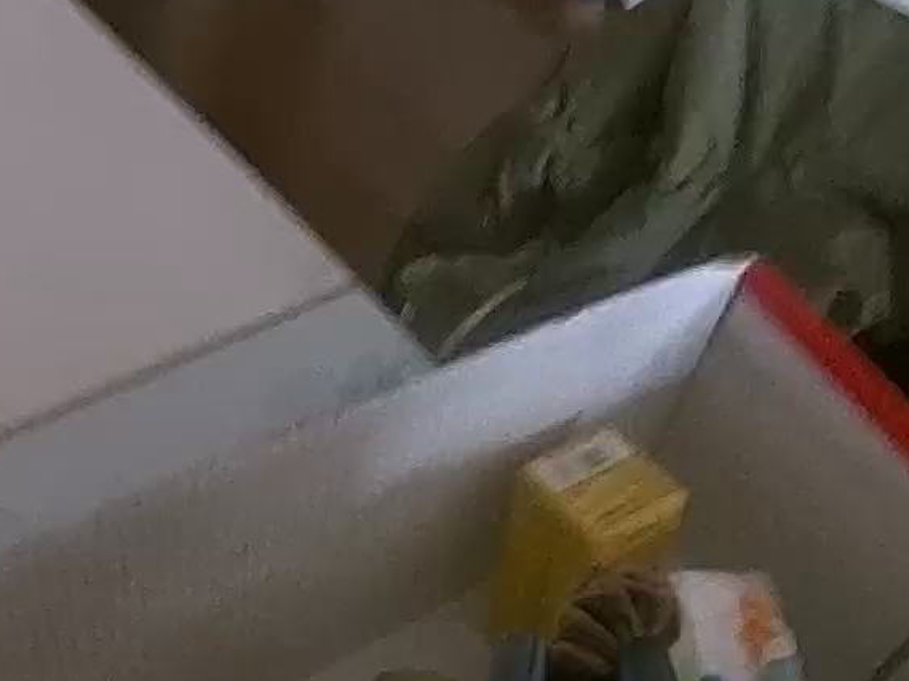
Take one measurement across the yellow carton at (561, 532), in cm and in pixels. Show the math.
Actual span ≈ 5.3 cm
Edges: (497, 574), (661, 468)
Span in pixels = √((661 - 497)² + (574 - 468)²) = 195 px
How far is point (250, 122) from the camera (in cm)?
168.0
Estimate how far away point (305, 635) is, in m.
0.30
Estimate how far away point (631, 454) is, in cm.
30.9
